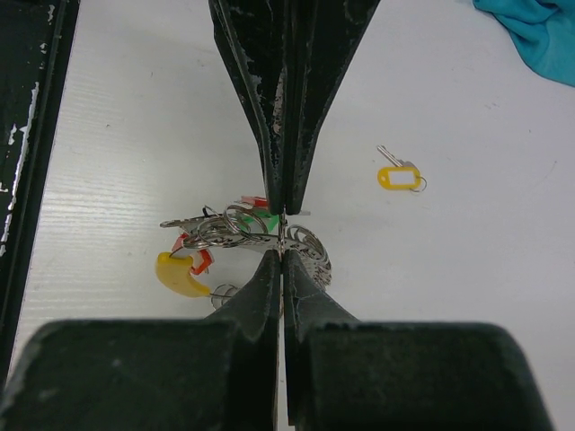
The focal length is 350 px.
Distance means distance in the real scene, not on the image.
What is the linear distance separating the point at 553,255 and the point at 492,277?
106 mm

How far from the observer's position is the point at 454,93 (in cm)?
41.1

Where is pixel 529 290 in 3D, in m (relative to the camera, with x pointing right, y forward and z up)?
(0.260, 0.372, -0.079)

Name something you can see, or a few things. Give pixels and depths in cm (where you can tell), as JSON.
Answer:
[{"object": "pale yellow tag", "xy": [400, 177], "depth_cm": 34.7}, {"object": "green tag", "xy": [262, 221], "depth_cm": 15.7}, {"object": "red tag", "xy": [198, 260], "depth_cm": 17.7}, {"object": "long yellow tag", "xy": [175, 274], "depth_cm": 18.6}, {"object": "keyring", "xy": [310, 251]}]

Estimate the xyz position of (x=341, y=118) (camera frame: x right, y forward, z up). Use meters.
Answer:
(0.053, 0.342, 0.096)

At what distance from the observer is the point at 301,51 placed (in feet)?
0.299

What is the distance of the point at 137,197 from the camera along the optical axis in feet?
0.840

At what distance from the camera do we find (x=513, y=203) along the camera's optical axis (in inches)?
15.68

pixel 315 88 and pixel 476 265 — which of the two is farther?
pixel 476 265

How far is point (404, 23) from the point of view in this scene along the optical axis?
16.22 inches

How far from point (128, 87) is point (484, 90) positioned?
1.340ft

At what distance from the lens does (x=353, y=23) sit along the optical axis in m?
0.087

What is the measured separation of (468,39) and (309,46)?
0.464 m

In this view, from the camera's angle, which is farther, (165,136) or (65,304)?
(165,136)

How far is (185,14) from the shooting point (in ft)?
1.016

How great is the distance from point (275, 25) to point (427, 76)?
1.230 feet

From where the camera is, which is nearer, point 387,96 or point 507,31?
point 387,96

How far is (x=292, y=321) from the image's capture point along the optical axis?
78 mm
